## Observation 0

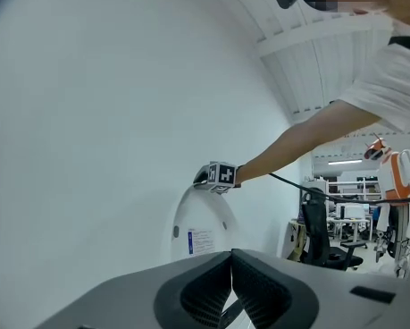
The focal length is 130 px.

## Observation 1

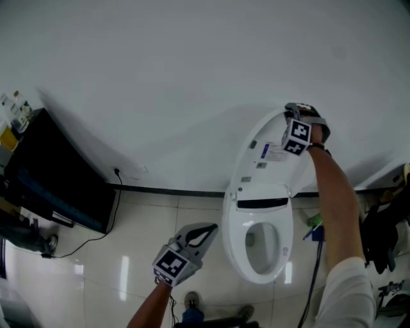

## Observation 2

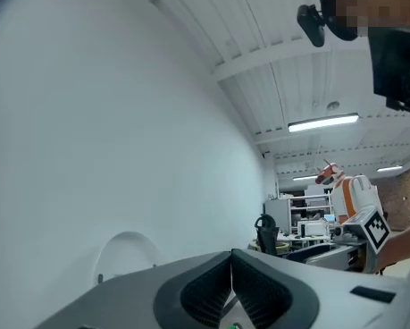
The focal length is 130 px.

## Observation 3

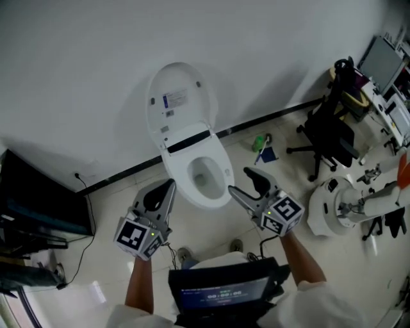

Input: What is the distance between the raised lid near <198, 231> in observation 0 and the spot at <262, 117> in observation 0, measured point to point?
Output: The distance is about 48 inches.
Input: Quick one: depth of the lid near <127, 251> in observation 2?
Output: Maybe 19 inches.
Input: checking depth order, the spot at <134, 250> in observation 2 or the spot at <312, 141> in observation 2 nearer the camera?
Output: The spot at <134, 250> in observation 2, by the look of it.
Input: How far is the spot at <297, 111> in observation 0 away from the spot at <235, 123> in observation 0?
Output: Best guess: 96 inches.
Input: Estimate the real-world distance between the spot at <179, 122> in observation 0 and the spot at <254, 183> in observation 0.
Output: About 27 inches apart.
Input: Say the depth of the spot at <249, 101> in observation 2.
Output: Roughly 83 inches.
